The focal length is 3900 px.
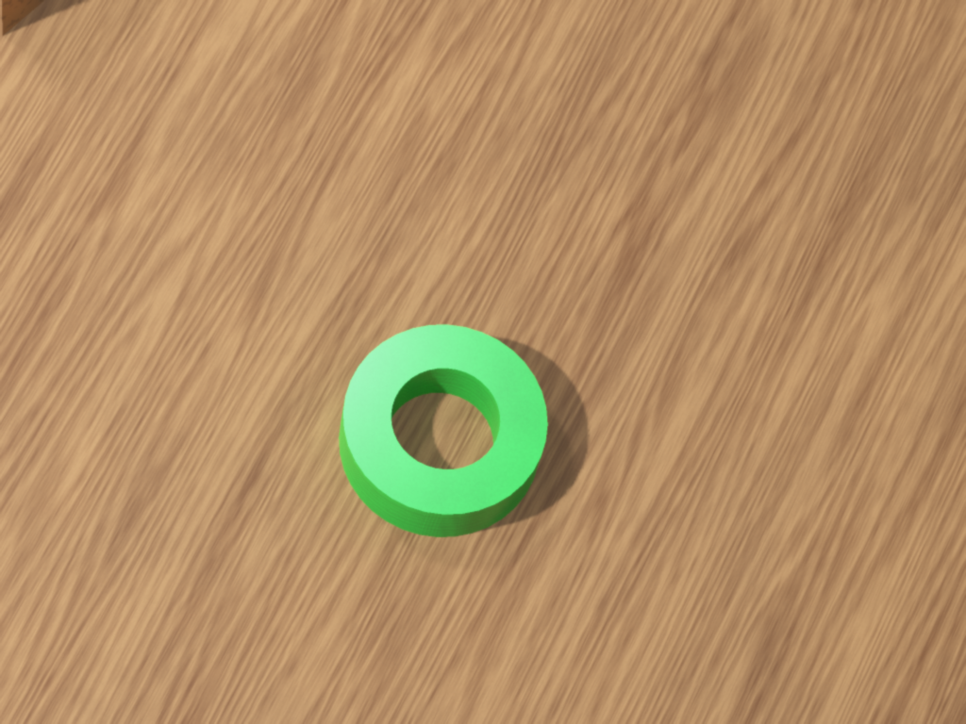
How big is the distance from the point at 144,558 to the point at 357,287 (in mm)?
108

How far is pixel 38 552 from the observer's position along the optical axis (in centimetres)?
112.7

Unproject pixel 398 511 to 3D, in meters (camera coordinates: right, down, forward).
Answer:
(-0.024, 0.043, 1.131)

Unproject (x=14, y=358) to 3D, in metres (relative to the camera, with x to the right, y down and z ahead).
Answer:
(-0.138, -0.001, 1.150)

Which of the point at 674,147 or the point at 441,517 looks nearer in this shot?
the point at 441,517

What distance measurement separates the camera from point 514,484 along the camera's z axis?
1130mm

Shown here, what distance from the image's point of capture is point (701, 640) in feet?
3.732

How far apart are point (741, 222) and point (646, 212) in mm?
29

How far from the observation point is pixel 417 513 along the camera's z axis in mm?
1127

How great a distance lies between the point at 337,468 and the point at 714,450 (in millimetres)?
113

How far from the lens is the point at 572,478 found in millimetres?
1153

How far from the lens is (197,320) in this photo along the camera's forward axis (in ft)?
3.809

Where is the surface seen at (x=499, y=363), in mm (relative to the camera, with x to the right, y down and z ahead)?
(5, 0, 1145)

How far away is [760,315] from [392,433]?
0.125m

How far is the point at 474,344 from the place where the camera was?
3.761 ft

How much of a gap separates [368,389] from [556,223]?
89 millimetres

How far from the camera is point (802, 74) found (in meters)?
1.215

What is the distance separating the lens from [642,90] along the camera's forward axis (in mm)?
1207
